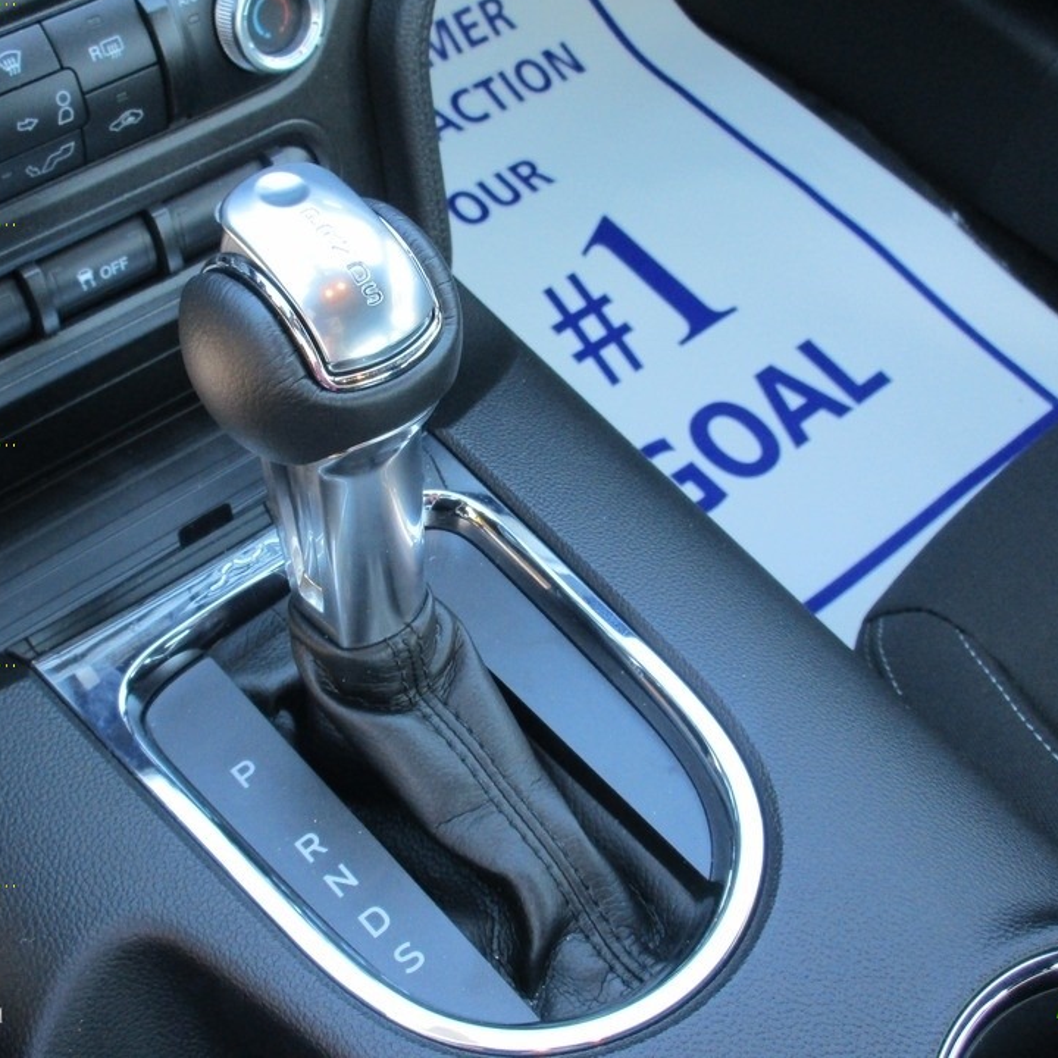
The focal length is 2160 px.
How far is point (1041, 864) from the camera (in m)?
0.514
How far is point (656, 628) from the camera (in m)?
0.541
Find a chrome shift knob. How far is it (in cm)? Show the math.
Position in the image: (329, 381)
Edges: (293, 165), (371, 642)
Span in the image = √((371 − 293)² + (642 − 165)²) = 483 px
Physical span ≈ 9.7 cm
Distance = focal length × physical span ÷ span in the image = 2160 × 9.7 ÷ 483 = 43.4 cm
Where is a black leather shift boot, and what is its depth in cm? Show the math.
Position in the image: (497, 811)
Edges: (291, 607), (641, 986)
Span in the image = √((641 − 291)² + (986 − 607)²) = 516 px
Physical span ≈ 12.2 cm
Distance = focal length × physical span ÷ span in the image = 2160 × 12.2 ÷ 516 = 51.1 cm
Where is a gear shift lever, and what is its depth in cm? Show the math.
Position in the image: (354, 562)
Edges: (247, 182), (572, 1013)
Span in the image = √((572 − 247)² + (1013 − 182)²) = 892 px
Physical span ≈ 19.9 cm
Distance = focal length × physical span ÷ span in the image = 2160 × 19.9 ÷ 892 = 48.2 cm
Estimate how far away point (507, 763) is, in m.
0.519
